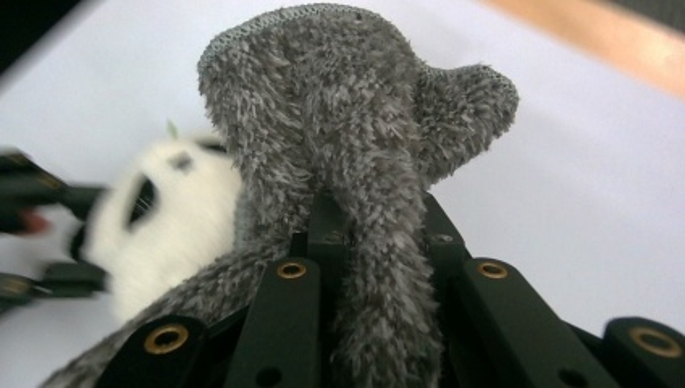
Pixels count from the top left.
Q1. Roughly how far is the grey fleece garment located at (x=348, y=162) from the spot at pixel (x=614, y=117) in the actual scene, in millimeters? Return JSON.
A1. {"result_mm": 239}

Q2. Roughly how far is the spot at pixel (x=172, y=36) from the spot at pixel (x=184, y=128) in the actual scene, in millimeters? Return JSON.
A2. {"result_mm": 95}

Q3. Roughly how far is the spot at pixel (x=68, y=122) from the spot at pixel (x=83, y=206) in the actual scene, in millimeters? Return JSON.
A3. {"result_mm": 140}

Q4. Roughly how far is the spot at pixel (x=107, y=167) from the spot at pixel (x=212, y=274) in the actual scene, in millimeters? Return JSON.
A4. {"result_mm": 250}

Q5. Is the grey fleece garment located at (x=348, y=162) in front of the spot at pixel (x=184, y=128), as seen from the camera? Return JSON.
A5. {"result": true}

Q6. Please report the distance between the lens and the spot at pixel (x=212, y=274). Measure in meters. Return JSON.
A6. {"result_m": 0.092}

